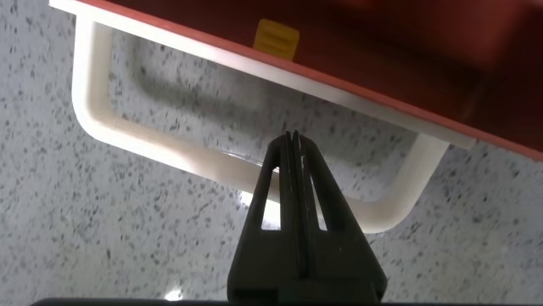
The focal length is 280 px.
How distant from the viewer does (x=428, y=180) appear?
137 millimetres

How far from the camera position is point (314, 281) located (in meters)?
0.062

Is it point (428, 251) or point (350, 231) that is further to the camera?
point (428, 251)

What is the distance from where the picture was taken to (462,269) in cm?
16.5

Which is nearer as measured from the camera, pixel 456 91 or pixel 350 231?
pixel 350 231

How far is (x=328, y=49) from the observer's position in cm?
12.6

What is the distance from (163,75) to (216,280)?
13.6 cm

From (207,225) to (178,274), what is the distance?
0.154 ft

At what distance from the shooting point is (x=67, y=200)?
18.1 cm

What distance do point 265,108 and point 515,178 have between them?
0.456ft

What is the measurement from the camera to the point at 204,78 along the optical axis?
147 mm

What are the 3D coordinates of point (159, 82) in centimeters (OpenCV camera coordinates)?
(-6.1, -4.0, 15.0)

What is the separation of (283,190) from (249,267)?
0.097ft

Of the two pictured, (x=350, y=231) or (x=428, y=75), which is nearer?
(x=350, y=231)

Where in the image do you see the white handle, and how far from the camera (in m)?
[144,143], 0.132 m

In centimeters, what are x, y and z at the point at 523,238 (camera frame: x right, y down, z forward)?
(14.4, 4.7, 15.5)

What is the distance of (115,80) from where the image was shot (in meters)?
0.153

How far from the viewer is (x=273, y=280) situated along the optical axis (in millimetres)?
66
